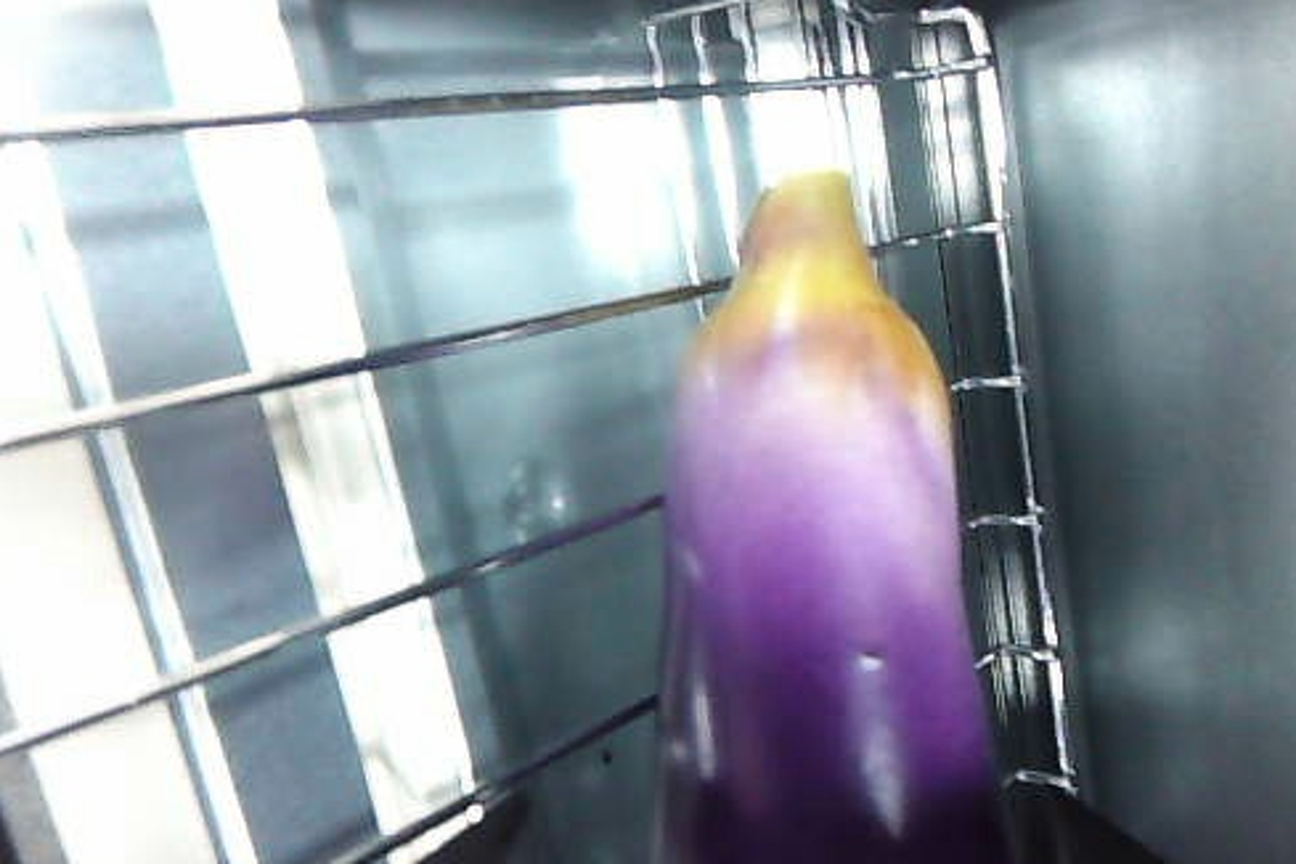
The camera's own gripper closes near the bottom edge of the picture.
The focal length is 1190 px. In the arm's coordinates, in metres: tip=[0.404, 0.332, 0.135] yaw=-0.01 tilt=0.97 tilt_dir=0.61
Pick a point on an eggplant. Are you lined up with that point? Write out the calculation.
Eggplant: at (814, 708)
Where the gripper would land if lowered straight down: (791, 829)
Gap right in the picture ≈ -0.013 m
Gap up in the picture ≈ 0.013 m
Picture right, in the arm's axes = (cos(yaw), sin(yaw)) = (cos(-0.01), sin(-0.01)) = (1.000, -0.010)
Picture up, in the arm's axes = (-sin(yaw), cos(yaw)) = (0.010, 1.000)
Move = gap right * picture right + gap up * picture up = -0.013 * (1.000, -0.010) + 0.013 * (0.010, 1.000) = (-0.013, 0.013) m
Goal = tip + move = (0.404, 0.332) + (-0.013, 0.013) = (0.391, 0.345) m
Distance to move = sqrt((-0.013)^2 + 0.013^2) = 0.018 m
Lined up (within 0.02 m)? 0.018 < 0.02, so yes
